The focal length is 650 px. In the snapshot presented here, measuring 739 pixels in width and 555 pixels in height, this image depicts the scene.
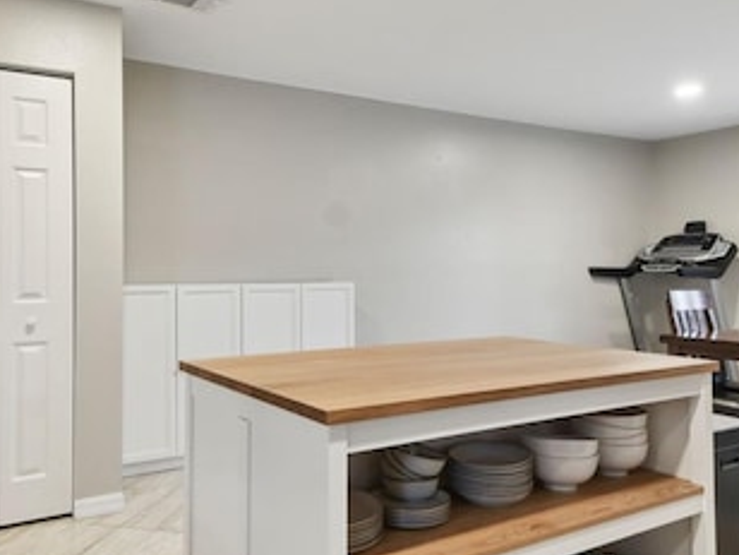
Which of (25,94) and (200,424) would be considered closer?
(200,424)

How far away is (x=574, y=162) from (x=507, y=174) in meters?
0.85

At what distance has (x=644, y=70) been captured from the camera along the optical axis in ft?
13.9

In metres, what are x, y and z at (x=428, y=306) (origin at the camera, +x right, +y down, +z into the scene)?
(0.45, 0.22, 5.18)

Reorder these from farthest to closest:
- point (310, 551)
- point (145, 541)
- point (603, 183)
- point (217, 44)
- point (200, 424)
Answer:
1. point (603, 183)
2. point (217, 44)
3. point (145, 541)
4. point (200, 424)
5. point (310, 551)

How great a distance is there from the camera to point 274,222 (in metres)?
4.40

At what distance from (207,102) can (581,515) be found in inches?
134

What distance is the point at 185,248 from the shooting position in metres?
4.02

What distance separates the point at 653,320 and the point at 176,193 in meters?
4.79

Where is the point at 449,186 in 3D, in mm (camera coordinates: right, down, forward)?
(641, -752, 5309)

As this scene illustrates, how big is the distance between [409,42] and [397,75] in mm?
635

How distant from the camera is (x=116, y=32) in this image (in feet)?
9.88

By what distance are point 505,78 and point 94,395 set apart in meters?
3.23

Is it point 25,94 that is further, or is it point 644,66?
point 644,66

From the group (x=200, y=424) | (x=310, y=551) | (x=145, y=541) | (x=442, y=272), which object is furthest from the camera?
(x=442, y=272)

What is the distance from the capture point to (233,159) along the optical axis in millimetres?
4212

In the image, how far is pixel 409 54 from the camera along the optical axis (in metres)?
3.85

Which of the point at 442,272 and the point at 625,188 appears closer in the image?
the point at 442,272

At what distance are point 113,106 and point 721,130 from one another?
17.6 feet

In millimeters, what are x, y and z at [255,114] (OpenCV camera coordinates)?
(-779, -1107, 4303)

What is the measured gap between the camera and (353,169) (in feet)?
15.7

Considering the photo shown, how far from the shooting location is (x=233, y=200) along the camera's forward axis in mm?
4210

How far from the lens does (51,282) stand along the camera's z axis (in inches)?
113
